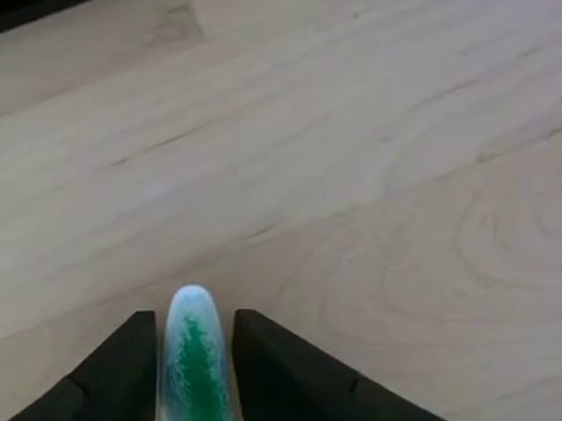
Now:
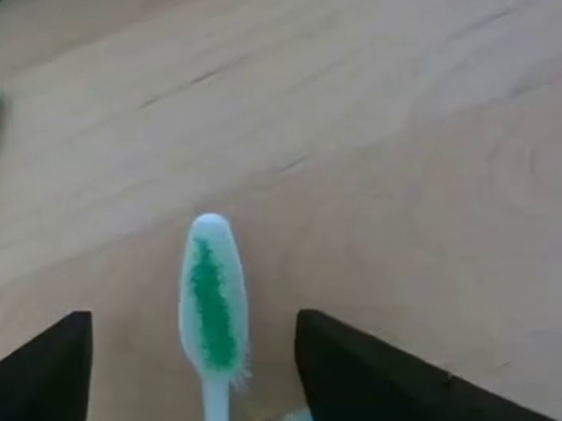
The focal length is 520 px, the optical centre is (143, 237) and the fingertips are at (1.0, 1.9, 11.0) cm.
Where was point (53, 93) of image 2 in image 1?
[19, 149]
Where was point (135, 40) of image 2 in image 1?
[104, 96]
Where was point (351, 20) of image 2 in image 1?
[324, 82]
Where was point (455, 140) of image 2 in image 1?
[422, 208]
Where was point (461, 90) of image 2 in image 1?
[429, 157]
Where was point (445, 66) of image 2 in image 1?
[414, 133]
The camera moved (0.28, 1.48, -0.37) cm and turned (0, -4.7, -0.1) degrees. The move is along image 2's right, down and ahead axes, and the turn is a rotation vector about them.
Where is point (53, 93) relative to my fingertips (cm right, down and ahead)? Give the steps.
Same point in image 1: (19, 149)
Lens distortion: small
With the camera's turn undone = (19, 149) rotated by (0, 4.7, 0.1) degrees = (63, 150)
Parallax in y = 150 - 93 = 57 px
Pixels from centre = 150 - 237 = -87 px
Depth = (focal length * move down - pixels from centre * move ahead) / parallax = (520 * 1.48 - (-87) * (-0.37)) / 57 = (769.6 - 32.19) / 57 = 737.41 / 57 = 12.9 cm
Right of the camera = (x - centre x) * depth / focal length = (53 - 143) * 12.9 / 520 = -2.2 cm
Down from the camera = (y - centre y) * depth / focal length = (93 - 237) * 12.9 / 520 = -3.6 cm
Offset = (right, down, depth) - fingertips = (-2.2, -3.6, 12.9) - (1.0, 1.9, 11.0) = (-3.2, -5.5, 1.9) cm
Between the fingers? no
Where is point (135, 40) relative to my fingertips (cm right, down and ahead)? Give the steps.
Same point in image 1: (104, 96)
Lens distortion: small
With the camera's turn undone = (104, 96) rotated by (0, 4.7, 0.1) degrees = (147, 96)
Parallax in y = 96 - 40 = 56 px
Pixels from centre = 96 - 237 = -141 px
Depth = (focal length * move down - pixels from centre * move ahead) / parallax = (520 * 1.48 - (-141) * (-0.37)) / 56 = (769.6 - 52.17) / 56 = 717.43 / 56 = 12.8 cm
Right of the camera = (x - centre x) * depth / focal length = (135 - 143) * 12.8 / 520 = -0.2 cm
Down from the camera = (y - centre y) * depth / focal length = (40 - 237) * 12.8 / 520 = -4.8 cm
Offset = (right, down, depth) - fingertips = (-0.2, -4.8, 12.8) - (1.0, 1.9, 11.0) = (-1.2, -6.7, 1.8) cm
Between the fingers? no
